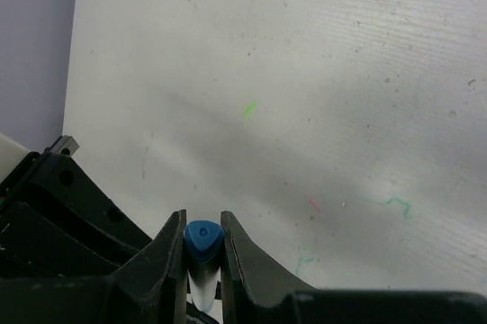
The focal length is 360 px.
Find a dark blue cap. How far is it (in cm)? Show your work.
Location: (203, 234)
Endpoints: (204, 220), (204, 261)
Size in pixels = 261 - 220 = 41 px
Real size ≈ 1.3 cm
Depth = focal length · real size / size in pixels = 360 · 1.3 / 41 = 11.4 cm
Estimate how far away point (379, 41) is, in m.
0.225
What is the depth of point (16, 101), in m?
0.590
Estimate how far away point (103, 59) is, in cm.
49.4
